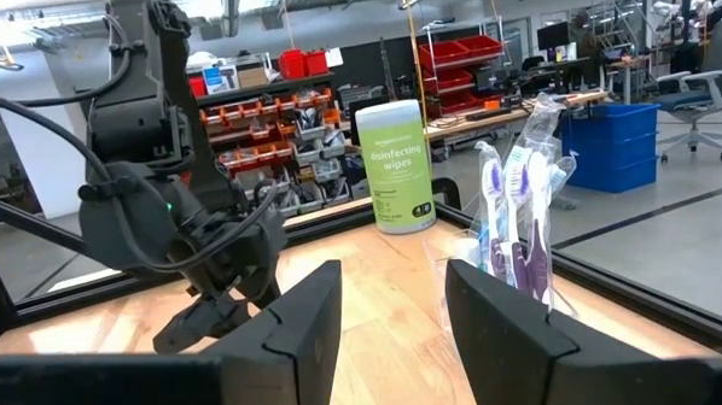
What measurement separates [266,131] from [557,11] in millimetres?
4827

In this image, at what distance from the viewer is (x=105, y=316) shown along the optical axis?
0.572 m

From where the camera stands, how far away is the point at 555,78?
362.2 centimetres

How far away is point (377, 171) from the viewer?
2.116 ft

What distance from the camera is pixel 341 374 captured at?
360 mm

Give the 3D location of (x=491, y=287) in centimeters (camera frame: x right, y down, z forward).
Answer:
(2.9, 1.9, 8.5)

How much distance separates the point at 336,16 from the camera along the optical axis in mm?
5086

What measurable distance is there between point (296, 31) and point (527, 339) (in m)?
5.500

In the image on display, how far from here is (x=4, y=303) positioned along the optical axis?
58.8cm

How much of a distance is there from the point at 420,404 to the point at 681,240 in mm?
2484

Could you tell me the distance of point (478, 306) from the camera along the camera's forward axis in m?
0.083

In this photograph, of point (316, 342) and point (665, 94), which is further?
point (665, 94)

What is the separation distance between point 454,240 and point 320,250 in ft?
0.732

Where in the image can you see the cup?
[460,252]

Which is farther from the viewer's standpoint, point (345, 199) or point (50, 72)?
point (50, 72)

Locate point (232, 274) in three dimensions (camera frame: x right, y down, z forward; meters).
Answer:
(-0.119, 0.067, 0.359)

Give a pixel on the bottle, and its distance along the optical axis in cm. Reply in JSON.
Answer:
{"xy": [396, 165], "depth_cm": 62.7}

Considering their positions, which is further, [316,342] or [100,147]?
[100,147]

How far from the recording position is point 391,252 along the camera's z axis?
60.3 cm
